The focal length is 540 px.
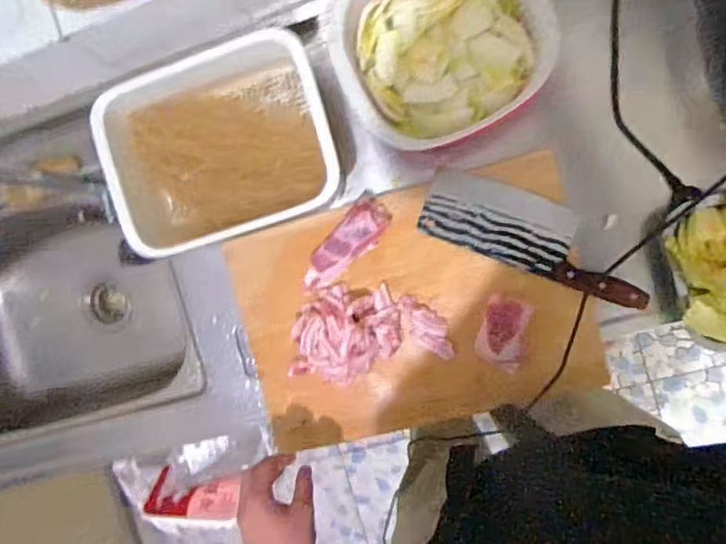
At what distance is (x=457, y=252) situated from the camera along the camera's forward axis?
0.738 meters

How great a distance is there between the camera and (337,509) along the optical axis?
1674 millimetres

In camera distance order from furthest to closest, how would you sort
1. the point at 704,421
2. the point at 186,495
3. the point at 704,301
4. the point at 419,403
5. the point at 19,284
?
the point at 704,421 > the point at 19,284 > the point at 186,495 > the point at 419,403 > the point at 704,301

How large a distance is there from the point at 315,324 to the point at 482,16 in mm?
452

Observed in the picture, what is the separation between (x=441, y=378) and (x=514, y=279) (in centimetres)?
17.1

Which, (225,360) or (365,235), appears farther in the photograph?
(225,360)

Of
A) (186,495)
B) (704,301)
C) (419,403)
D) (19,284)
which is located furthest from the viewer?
(19,284)

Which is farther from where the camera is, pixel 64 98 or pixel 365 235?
pixel 64 98

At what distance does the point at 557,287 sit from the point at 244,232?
0.412 meters

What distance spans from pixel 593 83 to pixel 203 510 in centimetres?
96.1

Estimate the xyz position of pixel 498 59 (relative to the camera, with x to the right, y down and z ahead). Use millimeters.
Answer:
(169, -267, 676)

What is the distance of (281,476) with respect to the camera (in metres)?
0.665

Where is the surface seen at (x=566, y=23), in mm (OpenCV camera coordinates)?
(342, -417, 907)

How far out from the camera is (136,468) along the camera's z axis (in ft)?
2.991

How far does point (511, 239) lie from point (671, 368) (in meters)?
1.075

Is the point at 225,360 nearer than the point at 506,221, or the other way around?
the point at 506,221

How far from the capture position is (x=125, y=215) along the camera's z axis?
70.4cm

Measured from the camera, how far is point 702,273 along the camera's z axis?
2.190 ft

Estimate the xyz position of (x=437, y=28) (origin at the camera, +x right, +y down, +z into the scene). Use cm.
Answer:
(9.7, -31.5, 69.8)

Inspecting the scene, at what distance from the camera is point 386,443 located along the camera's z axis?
1688 millimetres

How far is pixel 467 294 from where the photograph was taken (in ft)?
2.414

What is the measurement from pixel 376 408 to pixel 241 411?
245 mm

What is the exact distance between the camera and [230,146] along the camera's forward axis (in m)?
0.773
